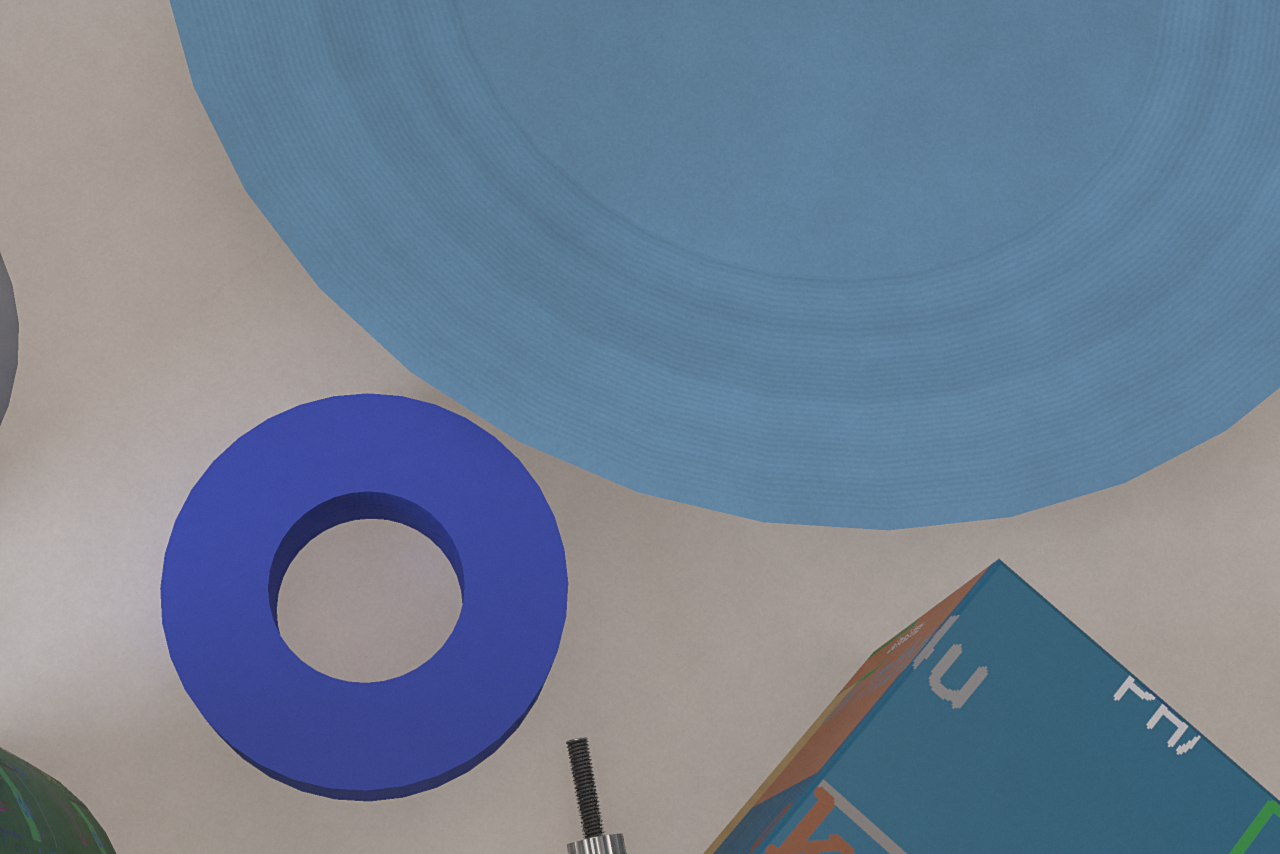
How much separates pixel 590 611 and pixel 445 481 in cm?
3.7

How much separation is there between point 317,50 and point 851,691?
5.87 inches

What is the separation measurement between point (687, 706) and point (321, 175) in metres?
0.11

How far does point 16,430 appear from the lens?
1.059 ft

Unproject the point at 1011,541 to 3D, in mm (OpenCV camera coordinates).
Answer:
(68, 21, 337)

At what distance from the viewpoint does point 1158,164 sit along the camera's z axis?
0.35 meters

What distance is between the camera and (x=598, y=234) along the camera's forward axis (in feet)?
1.11

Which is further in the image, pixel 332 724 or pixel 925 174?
pixel 925 174

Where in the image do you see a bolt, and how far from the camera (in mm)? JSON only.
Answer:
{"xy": [589, 805], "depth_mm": 309}

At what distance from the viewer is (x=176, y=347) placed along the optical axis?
0.33 m

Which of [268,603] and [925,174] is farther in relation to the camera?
[925,174]

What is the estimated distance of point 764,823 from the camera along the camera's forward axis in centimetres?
25.8

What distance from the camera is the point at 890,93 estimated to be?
14.04 inches

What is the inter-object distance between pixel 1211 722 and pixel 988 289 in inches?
3.48

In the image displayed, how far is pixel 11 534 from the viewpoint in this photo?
0.32 metres

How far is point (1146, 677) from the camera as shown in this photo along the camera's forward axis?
1.091 ft

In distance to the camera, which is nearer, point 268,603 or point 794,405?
point 268,603

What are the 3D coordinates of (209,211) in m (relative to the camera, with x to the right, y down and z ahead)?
(-0.079, -0.040, 0.338)
